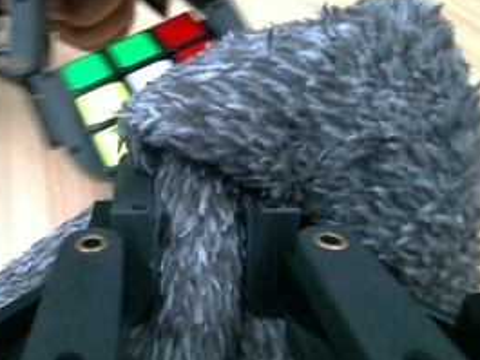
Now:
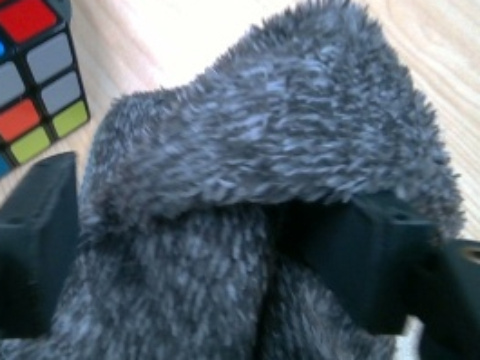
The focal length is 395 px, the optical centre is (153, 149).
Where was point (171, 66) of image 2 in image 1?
hidden
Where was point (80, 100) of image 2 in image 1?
hidden
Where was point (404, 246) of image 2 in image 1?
on the gripper
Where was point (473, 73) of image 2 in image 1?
out of view
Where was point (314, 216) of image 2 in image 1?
on the gripper
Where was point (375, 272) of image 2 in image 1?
on the gripper
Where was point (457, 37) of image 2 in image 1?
out of view
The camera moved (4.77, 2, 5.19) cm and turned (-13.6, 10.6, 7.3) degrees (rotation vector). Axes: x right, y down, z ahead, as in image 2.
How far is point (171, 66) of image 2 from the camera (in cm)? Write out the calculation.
Same point in image 1: hidden, so can't triangulate
Depth: about 18.3 cm
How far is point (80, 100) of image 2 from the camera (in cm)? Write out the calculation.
Same point in image 1: hidden, so can't triangulate
Depth: about 15.5 cm
